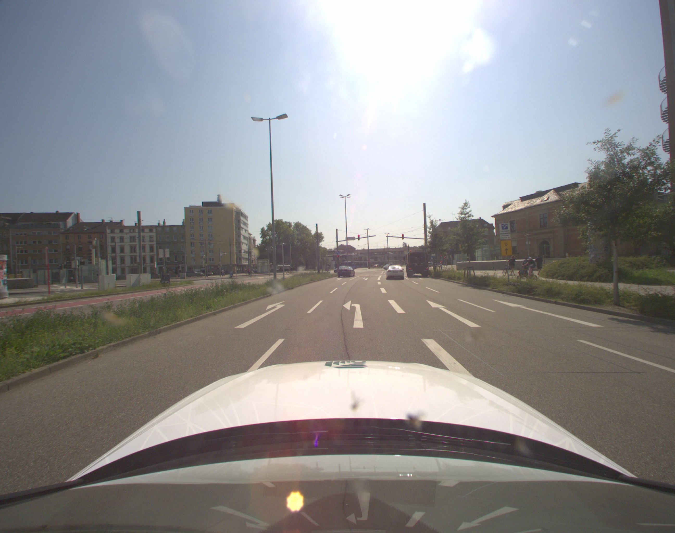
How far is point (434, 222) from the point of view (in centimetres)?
3071

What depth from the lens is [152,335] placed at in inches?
223

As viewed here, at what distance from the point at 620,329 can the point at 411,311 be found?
15.6ft

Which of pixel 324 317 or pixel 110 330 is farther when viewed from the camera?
pixel 324 317

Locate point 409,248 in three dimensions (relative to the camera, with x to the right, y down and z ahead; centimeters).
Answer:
(805, -195, 3038)

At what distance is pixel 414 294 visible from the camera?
13012 mm

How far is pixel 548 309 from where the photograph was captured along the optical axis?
27.2ft

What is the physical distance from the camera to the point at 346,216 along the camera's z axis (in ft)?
155

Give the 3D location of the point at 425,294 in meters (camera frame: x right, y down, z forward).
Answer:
(4.25, 1.50, 12.95)

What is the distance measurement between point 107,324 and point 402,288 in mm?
13952

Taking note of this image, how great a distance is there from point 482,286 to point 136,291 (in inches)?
948

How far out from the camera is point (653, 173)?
22.5ft

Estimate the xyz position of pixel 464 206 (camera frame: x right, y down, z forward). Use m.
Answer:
(9.59, -4.53, 19.79)

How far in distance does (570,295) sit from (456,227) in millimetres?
11825

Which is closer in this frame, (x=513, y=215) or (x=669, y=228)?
(x=669, y=228)

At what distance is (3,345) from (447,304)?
11107mm

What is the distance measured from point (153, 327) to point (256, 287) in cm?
811

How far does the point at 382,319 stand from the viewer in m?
7.13

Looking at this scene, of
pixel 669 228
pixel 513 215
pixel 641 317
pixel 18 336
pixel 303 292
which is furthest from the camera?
pixel 513 215

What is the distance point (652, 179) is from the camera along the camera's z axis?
6964 millimetres

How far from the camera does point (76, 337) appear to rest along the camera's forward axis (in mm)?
4510

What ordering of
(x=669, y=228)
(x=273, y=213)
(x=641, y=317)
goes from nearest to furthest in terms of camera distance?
(x=641, y=317) < (x=273, y=213) < (x=669, y=228)

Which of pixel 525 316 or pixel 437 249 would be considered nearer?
pixel 525 316
